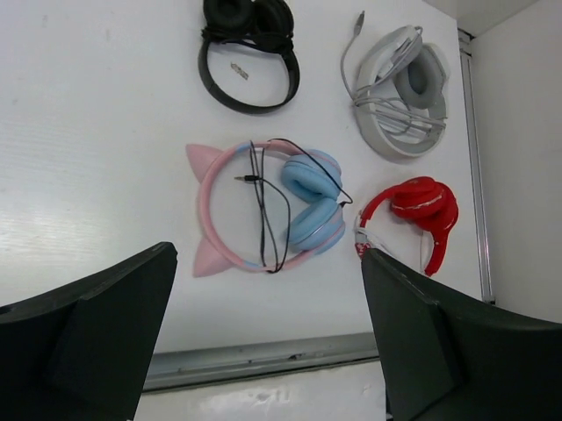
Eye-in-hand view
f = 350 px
Question: How far must the end effector move forward until its tips are level with the pink headband at (215, 258)? Answer in a sentence.
Answer: In the gripper's forward direction, the gap from the tips to the pink headband at (215, 258) measures 155 mm.

Question: How far is the pointed cat ear at (202, 155) from the end effector fingertips? Answer in a sentence.
Answer: The distance from the fingertips to the pointed cat ear at (202, 155) is 334 mm.

Question: Please report the distance between the fingertips and the headphones at (260, 25). Answer in a sentence.
Answer: From the end effector fingertips to the headphones at (260, 25) it is 446 mm.

Question: The pink headband at (215, 258) - right of the hand or not?
Answer: No.

